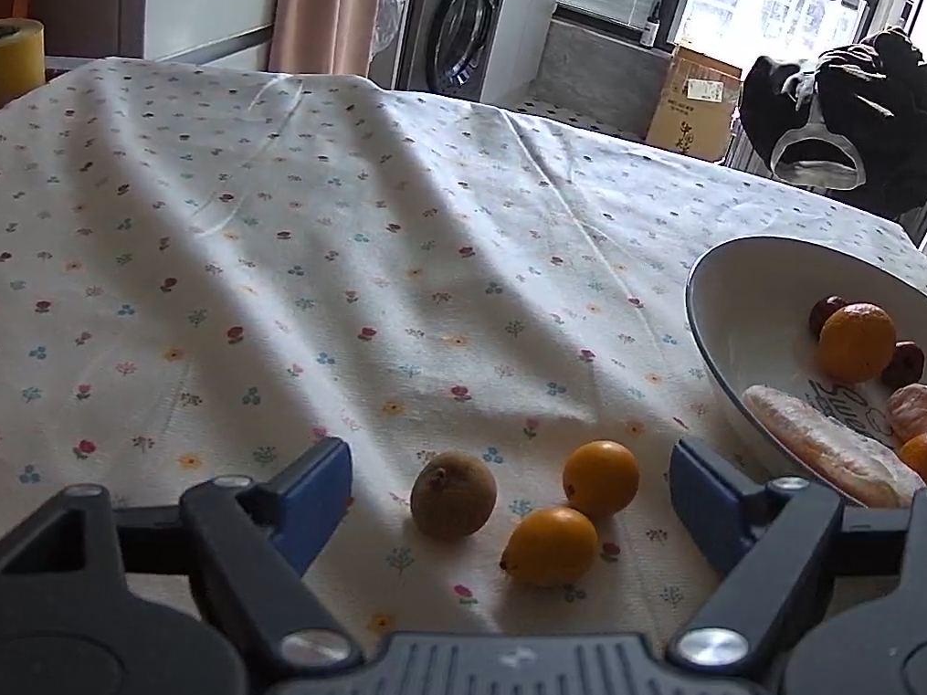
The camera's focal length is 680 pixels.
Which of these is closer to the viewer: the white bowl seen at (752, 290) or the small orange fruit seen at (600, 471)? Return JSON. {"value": "small orange fruit"}
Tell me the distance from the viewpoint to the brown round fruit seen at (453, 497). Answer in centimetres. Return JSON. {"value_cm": 18.9}
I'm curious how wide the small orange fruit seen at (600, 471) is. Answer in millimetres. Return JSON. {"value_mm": 25}
